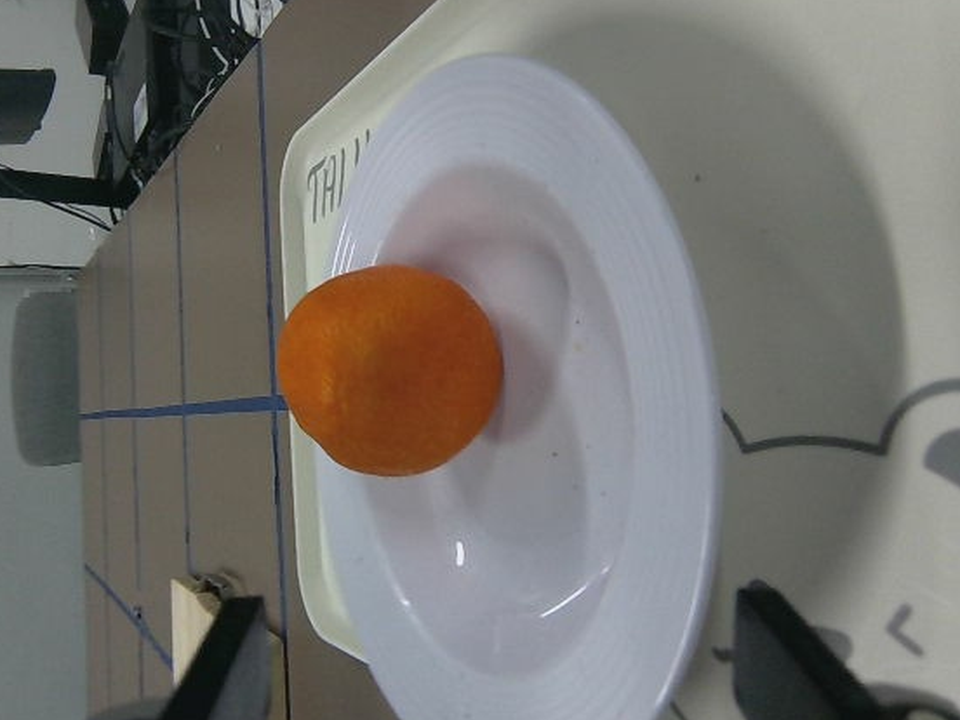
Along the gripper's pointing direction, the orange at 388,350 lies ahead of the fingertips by 4 inches.
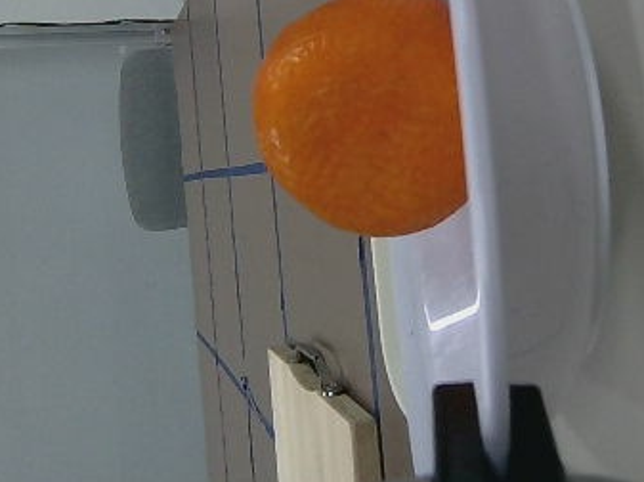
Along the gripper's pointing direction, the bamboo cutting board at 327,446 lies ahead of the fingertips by 14 inches.
